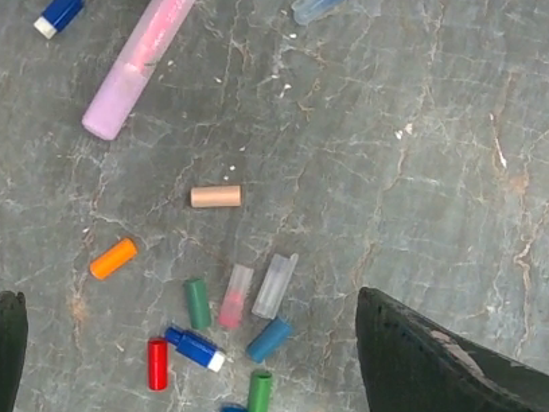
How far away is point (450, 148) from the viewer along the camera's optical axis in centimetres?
37.3

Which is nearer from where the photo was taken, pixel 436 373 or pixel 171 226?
pixel 436 373

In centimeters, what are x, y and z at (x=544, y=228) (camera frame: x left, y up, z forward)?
(-16.1, -1.4, 37.5)

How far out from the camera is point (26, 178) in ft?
1.19

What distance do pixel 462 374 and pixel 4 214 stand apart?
339 mm

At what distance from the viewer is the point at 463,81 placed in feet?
1.23

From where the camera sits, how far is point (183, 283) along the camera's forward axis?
1.193ft

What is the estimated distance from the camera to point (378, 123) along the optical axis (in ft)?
1.22

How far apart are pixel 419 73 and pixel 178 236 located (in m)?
0.18

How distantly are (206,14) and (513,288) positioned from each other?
25.4cm

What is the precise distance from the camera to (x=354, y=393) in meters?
0.37

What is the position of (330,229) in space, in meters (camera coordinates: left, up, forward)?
(-0.033, -0.015, 0.370)

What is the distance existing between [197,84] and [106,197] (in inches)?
3.62

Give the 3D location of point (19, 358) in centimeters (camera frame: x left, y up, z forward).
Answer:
(6.3, -3.8, 13.4)

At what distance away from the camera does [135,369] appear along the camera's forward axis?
365 mm

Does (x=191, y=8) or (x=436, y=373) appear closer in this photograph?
(x=436, y=373)

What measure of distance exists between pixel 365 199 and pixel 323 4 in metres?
0.12

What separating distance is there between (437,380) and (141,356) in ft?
0.97

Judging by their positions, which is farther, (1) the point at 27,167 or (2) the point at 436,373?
(1) the point at 27,167

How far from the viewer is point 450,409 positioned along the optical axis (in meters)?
0.10

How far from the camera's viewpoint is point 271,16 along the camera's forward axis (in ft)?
1.21
